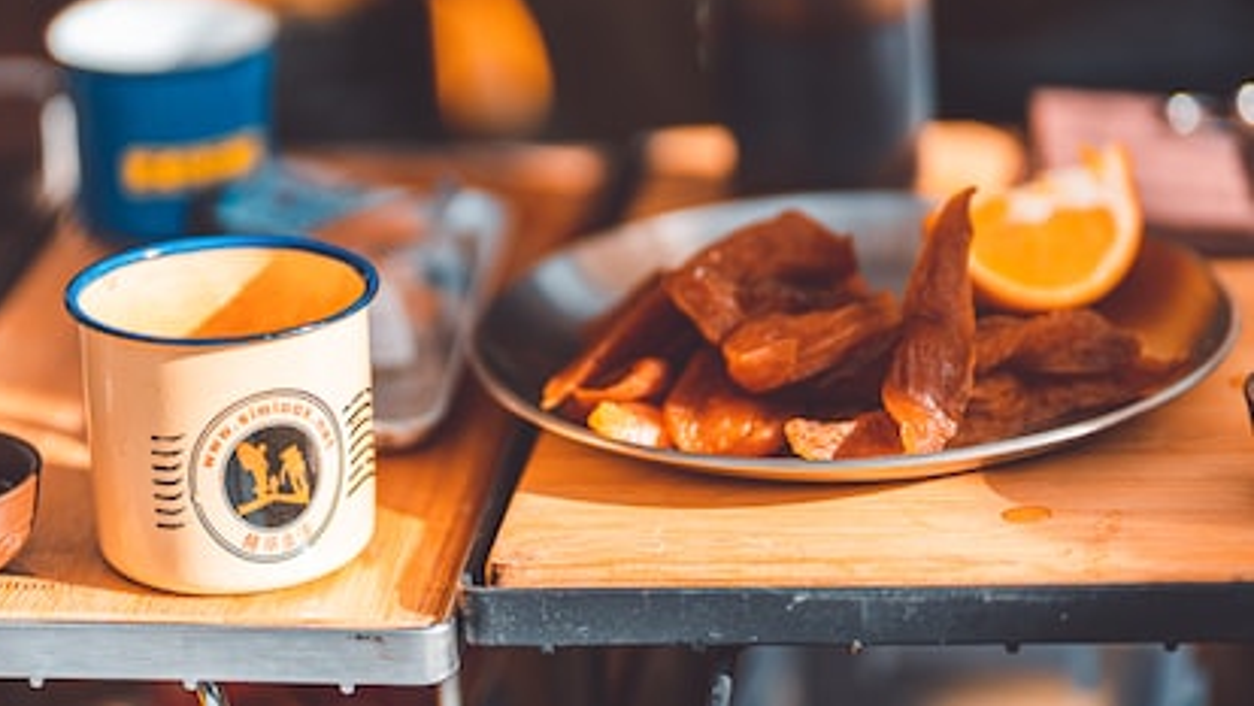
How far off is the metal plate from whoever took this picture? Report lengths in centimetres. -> approximately 107.9 centimetres
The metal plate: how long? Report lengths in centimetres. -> approximately 22.7 centimetres
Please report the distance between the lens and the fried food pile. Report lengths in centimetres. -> approximately 95.6 centimetres
